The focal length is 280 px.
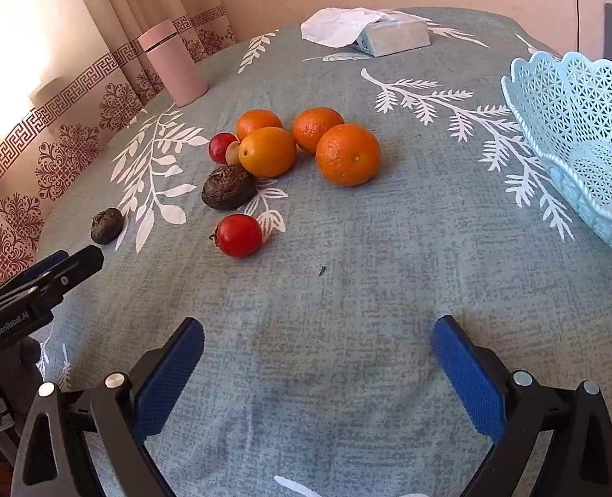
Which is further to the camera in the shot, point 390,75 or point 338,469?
point 390,75

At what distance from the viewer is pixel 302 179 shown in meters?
0.195

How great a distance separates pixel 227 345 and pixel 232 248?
55mm

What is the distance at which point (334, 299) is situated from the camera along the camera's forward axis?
0.435 feet

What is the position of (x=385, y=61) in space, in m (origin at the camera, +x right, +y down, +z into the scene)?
(0.093, -0.221, 0.273)

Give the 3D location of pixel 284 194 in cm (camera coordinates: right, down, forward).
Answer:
(-1.5, -3.7, 19.2)

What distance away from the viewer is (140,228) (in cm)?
22.5

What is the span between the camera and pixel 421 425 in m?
0.086

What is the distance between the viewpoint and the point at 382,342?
11.3 cm

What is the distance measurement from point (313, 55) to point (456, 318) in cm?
40.7

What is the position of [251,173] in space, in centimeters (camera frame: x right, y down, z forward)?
(-4.0, -5.4, 19.7)

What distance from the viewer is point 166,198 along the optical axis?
0.796 ft

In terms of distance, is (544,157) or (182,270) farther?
(182,270)

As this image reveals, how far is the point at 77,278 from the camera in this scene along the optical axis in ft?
0.457

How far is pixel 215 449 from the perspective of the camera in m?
0.101

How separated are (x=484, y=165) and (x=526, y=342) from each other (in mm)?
116

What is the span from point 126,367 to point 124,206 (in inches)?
7.76

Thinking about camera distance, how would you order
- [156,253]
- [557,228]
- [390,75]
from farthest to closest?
1. [390,75]
2. [156,253]
3. [557,228]

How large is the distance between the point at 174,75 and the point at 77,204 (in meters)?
0.258

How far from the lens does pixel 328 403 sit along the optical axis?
10.3cm

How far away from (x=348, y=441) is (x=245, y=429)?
0.045 metres

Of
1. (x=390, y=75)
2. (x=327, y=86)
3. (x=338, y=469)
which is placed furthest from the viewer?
(x=327, y=86)

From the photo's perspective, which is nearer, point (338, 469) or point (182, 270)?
point (338, 469)
